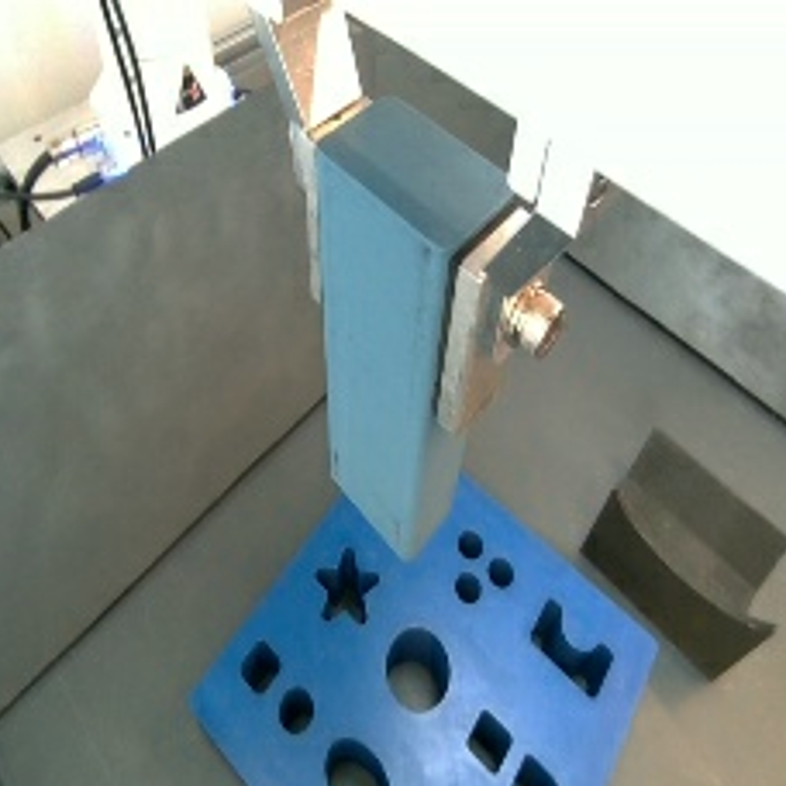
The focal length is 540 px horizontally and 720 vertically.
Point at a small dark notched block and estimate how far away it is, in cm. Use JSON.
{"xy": [687, 546], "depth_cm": 45.2}
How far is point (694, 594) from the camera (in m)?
0.381
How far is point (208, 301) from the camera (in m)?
0.447
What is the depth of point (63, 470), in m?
0.390
